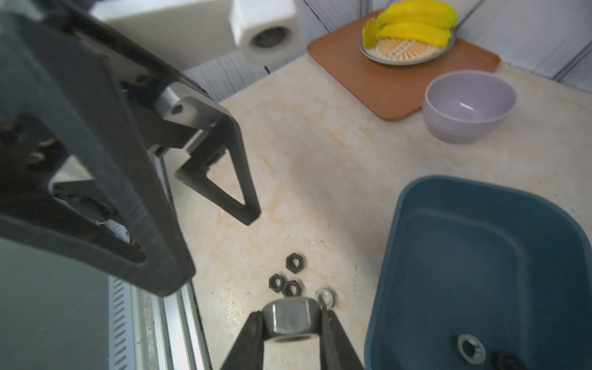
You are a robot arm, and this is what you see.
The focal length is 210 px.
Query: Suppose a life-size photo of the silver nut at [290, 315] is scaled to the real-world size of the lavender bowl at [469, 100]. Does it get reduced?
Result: no
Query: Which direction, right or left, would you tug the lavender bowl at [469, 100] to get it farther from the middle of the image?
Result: right
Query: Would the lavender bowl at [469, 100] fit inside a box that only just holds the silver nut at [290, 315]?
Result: no
